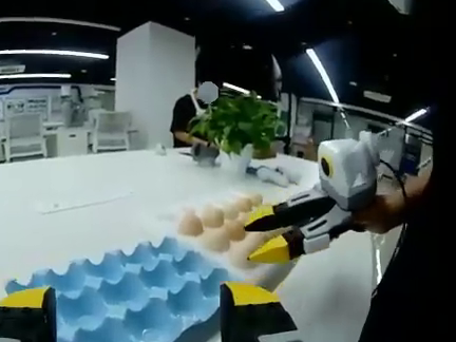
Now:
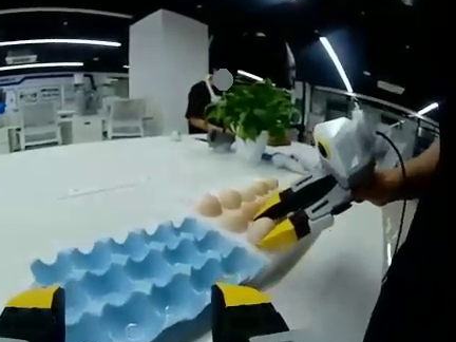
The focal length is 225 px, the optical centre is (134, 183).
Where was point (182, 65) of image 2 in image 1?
[168, 78]
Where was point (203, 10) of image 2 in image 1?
[190, 22]
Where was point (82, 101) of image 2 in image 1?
[69, 113]
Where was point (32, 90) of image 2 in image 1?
[19, 100]
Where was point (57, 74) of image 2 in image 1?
[45, 85]
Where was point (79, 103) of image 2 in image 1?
[66, 115]
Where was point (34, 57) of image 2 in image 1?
[22, 67]
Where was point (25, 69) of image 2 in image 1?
[14, 79]
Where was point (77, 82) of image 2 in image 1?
[64, 94]
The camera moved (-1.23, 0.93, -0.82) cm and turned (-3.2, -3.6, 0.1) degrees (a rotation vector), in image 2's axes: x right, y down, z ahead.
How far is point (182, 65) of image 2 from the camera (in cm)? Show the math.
Same point in image 1: (168, 78)
Lens distortion: too large to triangulate
Depth by eye ≈ 318.1 cm
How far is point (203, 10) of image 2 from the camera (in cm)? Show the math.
Same point in image 1: (190, 22)
Lens distortion: too large to triangulate
Depth by eye ≈ 276.6 cm
